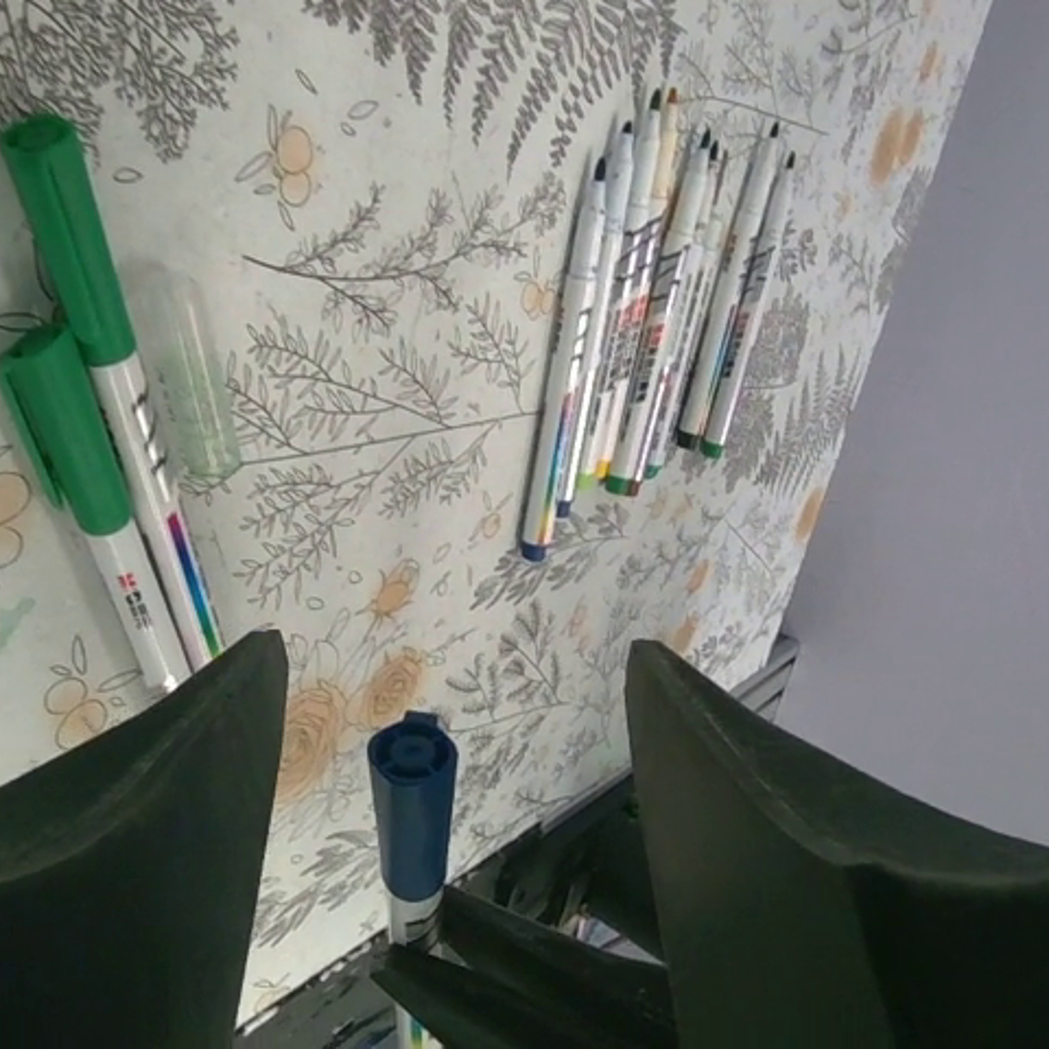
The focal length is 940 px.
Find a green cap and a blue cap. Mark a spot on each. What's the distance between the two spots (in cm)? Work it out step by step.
Green cap: pixel (42, 147), depth ≈ 14.9 cm
Blue cap: pixel (409, 748), depth ≈ 13.0 cm
Offset across the image ≈ 11.0 cm
Depth offset = 14.9 - 13.0 = 1.9 cm
Straight-line distance = sqrt(offset across the image^2 + depth offset^2) = sqrt(11.0^2 + 1.9^2) = 11.2 cm
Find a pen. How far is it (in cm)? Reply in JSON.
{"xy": [42, 376], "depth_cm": 16.3}
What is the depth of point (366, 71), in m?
0.208
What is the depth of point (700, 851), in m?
0.100
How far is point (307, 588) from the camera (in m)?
0.256
